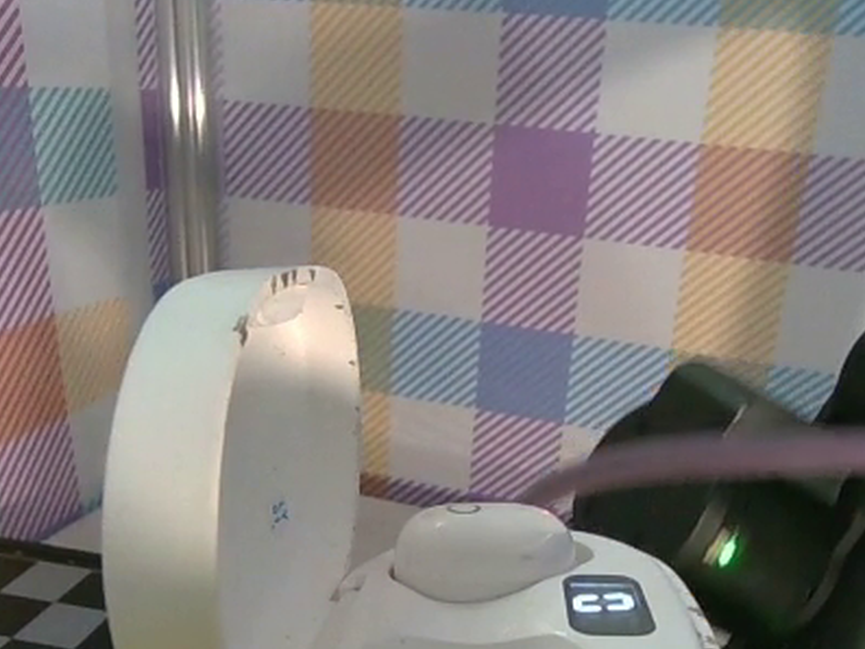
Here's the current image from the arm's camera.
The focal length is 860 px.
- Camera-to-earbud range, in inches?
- 3.5 in
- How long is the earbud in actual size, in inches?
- 0.7 in
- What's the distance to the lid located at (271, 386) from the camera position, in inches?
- 3.0 in
